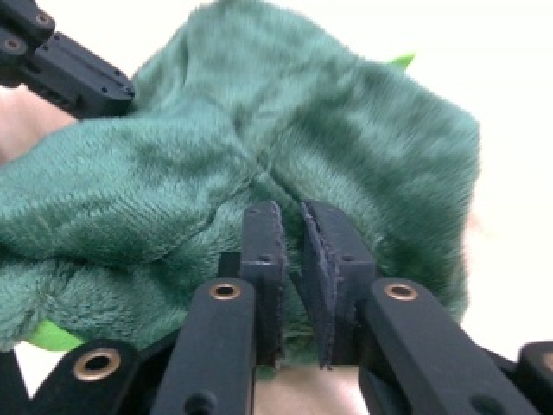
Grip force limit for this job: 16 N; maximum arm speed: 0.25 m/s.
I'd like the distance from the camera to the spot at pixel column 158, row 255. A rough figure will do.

Approx. 10 cm.

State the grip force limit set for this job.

16 N

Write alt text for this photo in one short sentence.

Black gripper fingers reach toward a crumpled, fuzzy green cloth on a pale surface.

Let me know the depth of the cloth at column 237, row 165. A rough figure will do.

Approx. 12 cm.

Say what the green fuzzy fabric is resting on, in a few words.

A pale surface

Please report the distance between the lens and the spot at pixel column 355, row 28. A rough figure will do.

Approx. 23 cm.

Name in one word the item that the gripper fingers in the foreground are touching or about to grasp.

Cloth

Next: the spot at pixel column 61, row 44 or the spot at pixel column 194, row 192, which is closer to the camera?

The spot at pixel column 194, row 192.

